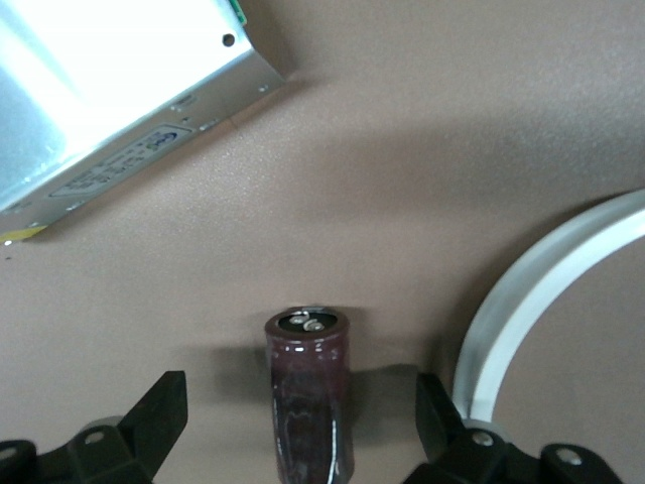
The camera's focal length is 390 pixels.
Operator: Which ways, and how much each, should the gripper shift so its fingertips land on the electrolytic capacitor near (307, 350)? Report lengths in centimetres. Leave out the unit. Use signs: + is right and down and forward.
Robot: 0, -3, -3
Operator: fingertips to the metal box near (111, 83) under 30 cm?
Robot: yep
